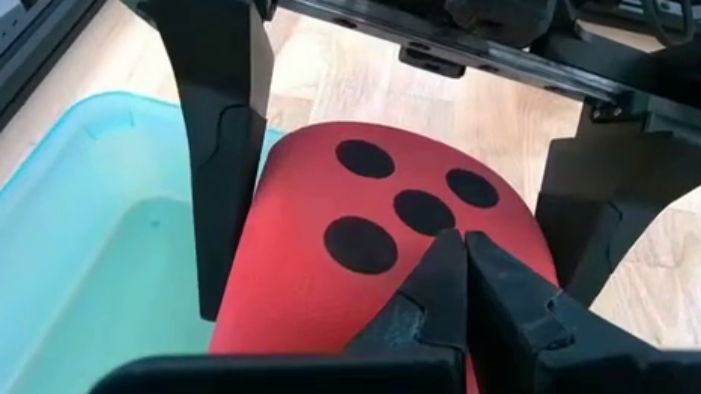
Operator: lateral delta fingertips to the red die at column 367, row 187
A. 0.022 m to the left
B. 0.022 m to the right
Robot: A
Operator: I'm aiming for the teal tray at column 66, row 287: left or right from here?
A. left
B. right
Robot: A
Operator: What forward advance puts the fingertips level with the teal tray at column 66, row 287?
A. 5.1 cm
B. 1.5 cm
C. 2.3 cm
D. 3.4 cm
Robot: A
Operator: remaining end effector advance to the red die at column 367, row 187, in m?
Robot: 0.013 m
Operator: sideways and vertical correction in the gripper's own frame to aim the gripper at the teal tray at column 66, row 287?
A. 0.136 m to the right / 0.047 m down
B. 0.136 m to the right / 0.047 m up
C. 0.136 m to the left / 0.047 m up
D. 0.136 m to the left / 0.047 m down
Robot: D
